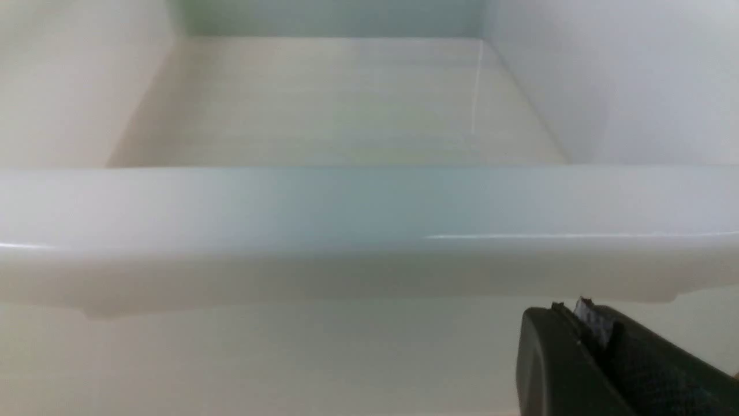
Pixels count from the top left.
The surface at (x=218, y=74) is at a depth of 491 mm.
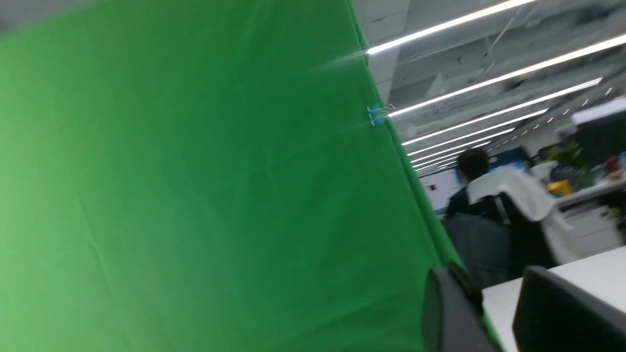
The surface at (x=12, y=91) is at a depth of 694 mm.
